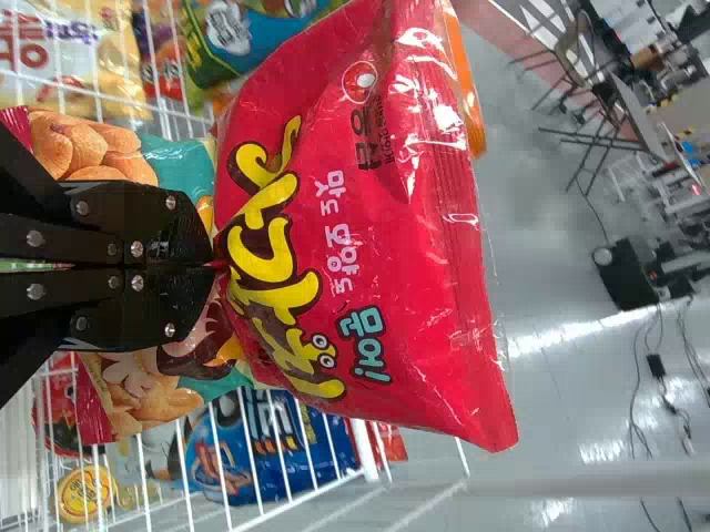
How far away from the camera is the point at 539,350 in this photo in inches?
108.49

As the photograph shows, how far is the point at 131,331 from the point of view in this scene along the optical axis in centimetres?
13.8

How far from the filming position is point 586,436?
273.0 centimetres

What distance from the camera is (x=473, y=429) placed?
141 mm

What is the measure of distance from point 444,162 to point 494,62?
4205mm

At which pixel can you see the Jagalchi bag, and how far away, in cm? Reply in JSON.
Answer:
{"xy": [344, 221], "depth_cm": 14.5}

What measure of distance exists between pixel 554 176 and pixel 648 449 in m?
2.192

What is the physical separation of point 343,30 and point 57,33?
21.32 inches

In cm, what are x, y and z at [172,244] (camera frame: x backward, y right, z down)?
(-15.4, -6.6, -0.7)

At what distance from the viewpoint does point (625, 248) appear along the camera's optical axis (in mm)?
3375

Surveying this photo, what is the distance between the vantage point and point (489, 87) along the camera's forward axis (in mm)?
3598

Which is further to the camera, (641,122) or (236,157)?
(641,122)

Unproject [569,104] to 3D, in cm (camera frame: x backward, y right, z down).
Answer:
(-440.6, 212.9, -161.8)

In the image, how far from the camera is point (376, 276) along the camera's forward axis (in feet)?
0.471

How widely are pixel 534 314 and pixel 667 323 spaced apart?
197.9 cm

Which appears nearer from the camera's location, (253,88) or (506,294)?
(253,88)

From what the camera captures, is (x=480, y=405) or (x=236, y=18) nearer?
(x=480, y=405)

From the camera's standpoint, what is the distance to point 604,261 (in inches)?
137.44
